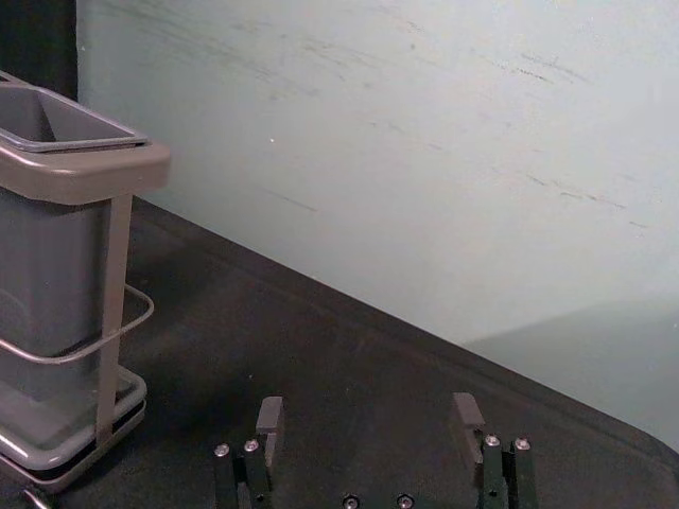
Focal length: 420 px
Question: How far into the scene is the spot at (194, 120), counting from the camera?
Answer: 74.7cm

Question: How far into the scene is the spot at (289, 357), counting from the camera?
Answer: 33.3cm

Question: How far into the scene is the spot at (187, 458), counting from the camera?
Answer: 24.7cm

